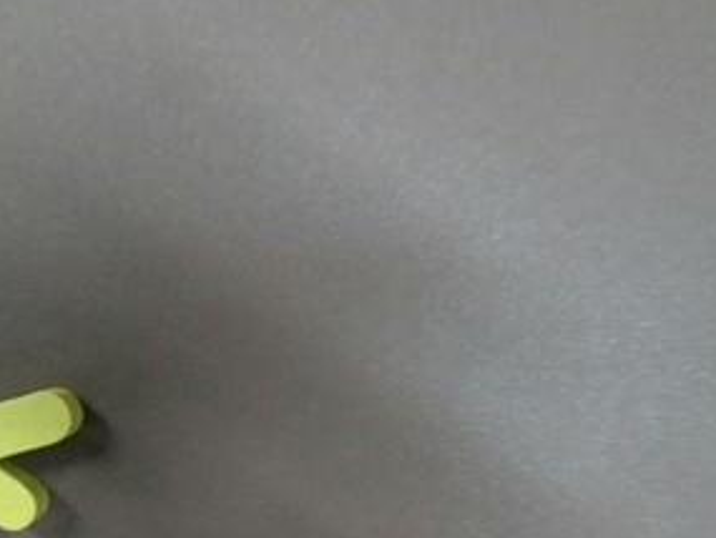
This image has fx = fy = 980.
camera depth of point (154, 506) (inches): 6
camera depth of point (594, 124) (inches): 6
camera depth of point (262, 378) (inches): 6
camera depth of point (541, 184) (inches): 6
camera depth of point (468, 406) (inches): 6
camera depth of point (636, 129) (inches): 6
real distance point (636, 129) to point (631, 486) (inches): 2
